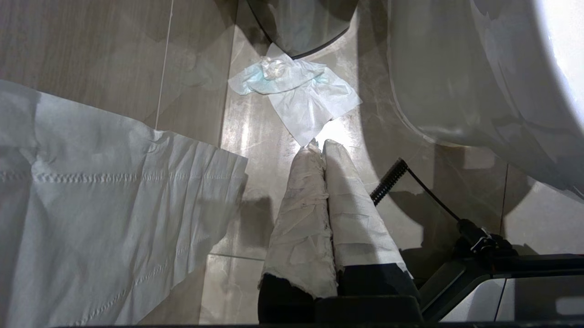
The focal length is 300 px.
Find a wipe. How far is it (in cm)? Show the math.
Position in the image: (313, 97)
Endpoints: (277, 113), (318, 63)
Apparent size = √((318 − 277)² + (113 − 63)²) = 65 px
Physical size ≈ 13.6 cm
Depth = focal length × physical size ÷ apparent size = 300 × 13.6 ÷ 65 = 62.8 cm
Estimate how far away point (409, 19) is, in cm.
54.3
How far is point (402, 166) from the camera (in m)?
0.628
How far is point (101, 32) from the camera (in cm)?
25.1
